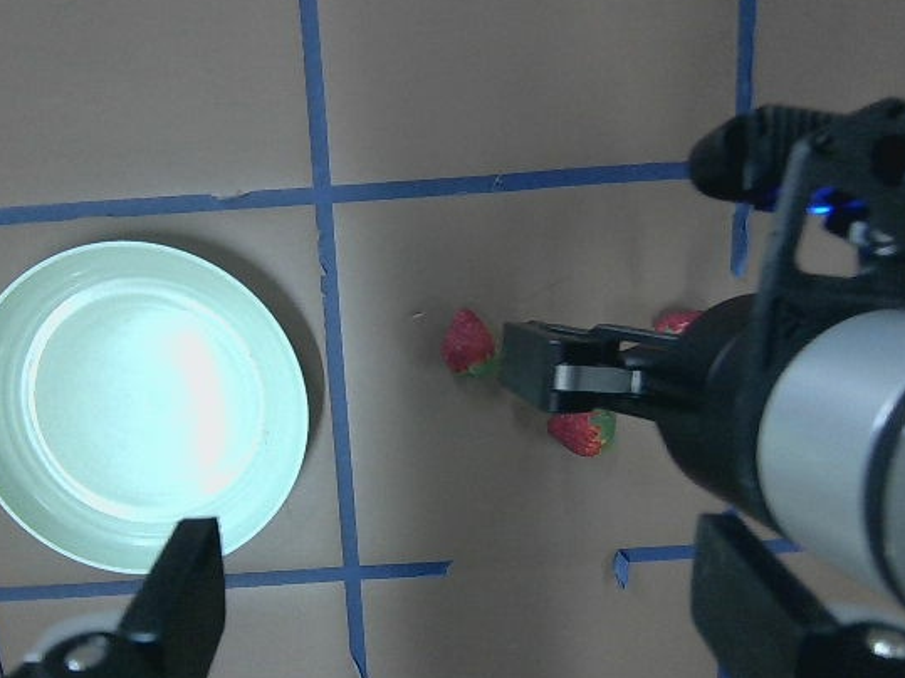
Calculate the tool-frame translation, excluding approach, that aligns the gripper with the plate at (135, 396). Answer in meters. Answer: Left: 0.18 m and down: 0.05 m
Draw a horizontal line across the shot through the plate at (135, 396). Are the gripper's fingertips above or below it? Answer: Below
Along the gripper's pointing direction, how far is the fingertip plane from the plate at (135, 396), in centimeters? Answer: ~30 cm
